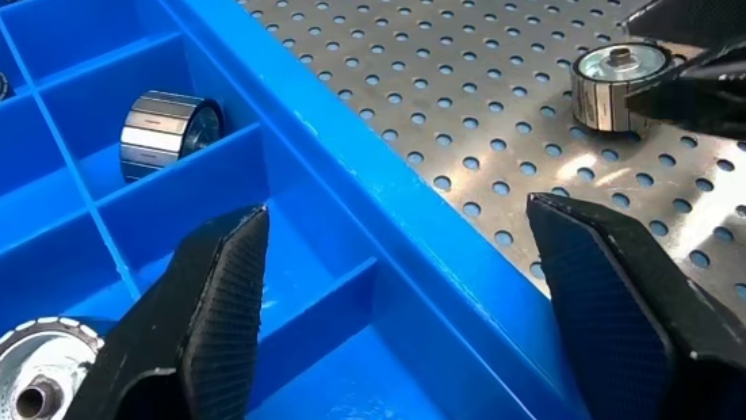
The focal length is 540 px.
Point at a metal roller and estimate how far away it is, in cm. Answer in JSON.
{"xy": [168, 126], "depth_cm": 16.0}
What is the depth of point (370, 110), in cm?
24.3
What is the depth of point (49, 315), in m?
0.152
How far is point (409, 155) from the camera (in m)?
0.224
